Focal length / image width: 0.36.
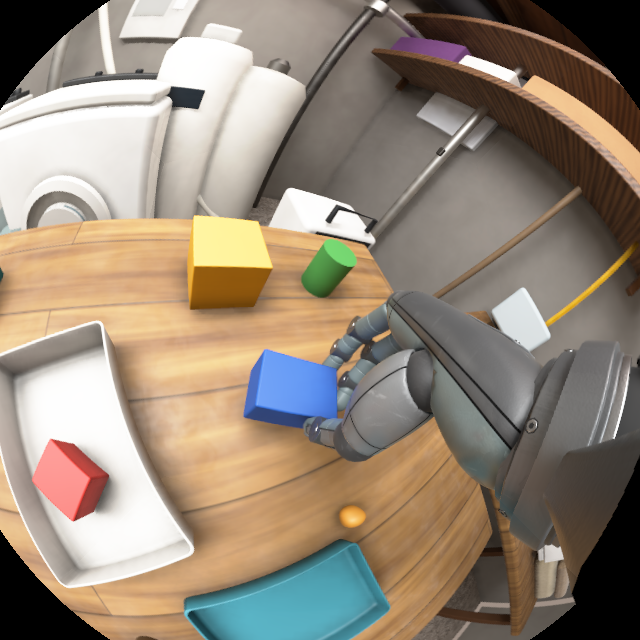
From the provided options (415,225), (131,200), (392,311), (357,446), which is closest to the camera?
(357,446)

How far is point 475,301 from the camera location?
1141 millimetres

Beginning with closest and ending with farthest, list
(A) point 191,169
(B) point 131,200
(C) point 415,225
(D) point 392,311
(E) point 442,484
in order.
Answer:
(D) point 392,311, (E) point 442,484, (B) point 131,200, (A) point 191,169, (C) point 415,225

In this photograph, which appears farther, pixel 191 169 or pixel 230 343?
pixel 191 169

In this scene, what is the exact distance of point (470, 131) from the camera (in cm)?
82.6

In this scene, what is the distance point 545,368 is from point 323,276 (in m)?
0.323

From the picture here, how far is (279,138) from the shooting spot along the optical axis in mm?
965

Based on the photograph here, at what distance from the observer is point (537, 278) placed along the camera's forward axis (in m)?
0.816

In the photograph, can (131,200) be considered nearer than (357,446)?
No

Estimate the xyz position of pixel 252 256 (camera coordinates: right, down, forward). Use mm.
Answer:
(-76, -72, 247)

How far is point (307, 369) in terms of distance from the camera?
193 millimetres

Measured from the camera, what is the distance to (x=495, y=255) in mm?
830

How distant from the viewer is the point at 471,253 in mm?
1129

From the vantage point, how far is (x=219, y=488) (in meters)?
0.169

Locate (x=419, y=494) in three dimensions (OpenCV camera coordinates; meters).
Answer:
(0.155, 0.272, 0.264)

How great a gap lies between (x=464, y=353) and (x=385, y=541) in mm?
320

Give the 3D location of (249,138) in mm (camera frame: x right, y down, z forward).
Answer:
(-350, -900, 858)

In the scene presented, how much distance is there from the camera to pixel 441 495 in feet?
0.913

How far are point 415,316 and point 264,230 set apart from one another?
388 millimetres

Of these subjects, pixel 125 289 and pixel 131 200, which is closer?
pixel 125 289

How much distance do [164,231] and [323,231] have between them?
2.380 feet

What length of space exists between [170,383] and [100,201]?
856 mm

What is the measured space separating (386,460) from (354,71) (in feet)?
7.661
